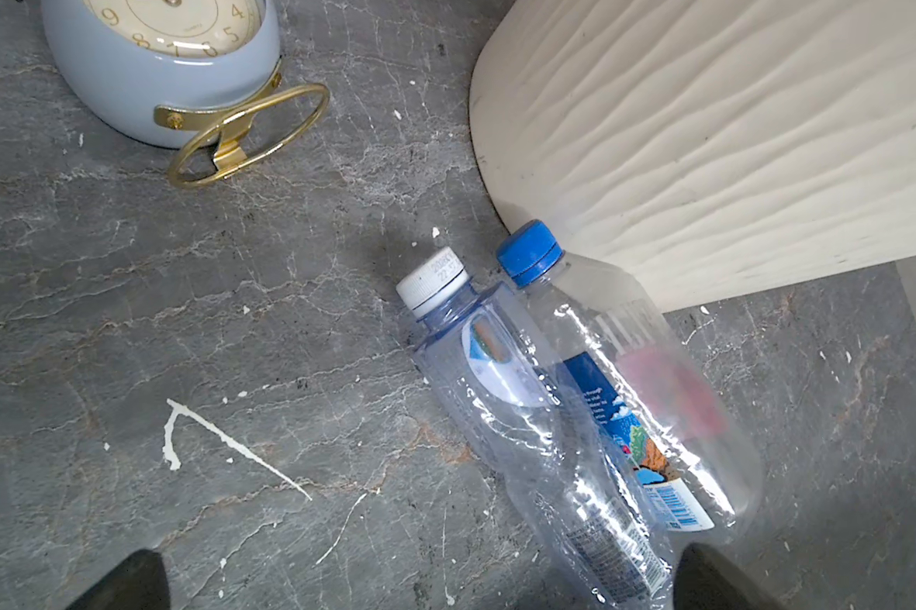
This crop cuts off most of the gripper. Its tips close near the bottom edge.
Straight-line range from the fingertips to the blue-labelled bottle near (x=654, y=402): 7.7 inches.
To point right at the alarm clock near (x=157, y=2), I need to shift 3.9 inches left and 3.5 inches up.
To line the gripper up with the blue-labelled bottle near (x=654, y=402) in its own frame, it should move 4.5 inches right and 2.9 inches down.
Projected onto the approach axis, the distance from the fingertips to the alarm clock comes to 6.4 inches.
